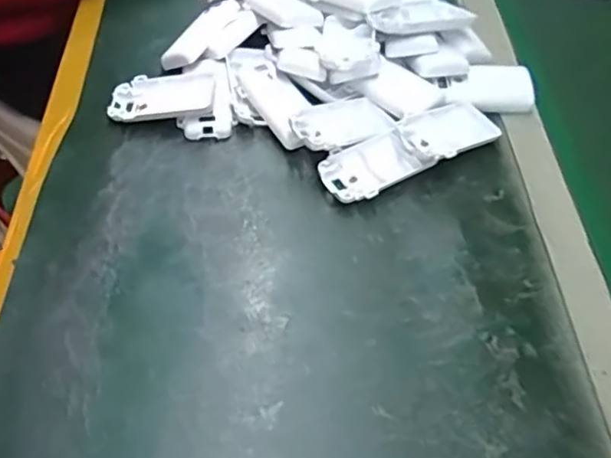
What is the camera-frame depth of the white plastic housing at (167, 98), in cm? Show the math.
Opposite edges: (109, 103), (213, 94)
True span across the line of sight ≈ 9.3 cm
Span in pixels = √((213 - 109)² + (103 - 94)²) = 104 px
Focal length ≈ 590 px
Distance from the camera = focal length · true span / span in pixels = 590 · 9.3 / 104 = 52.8 cm
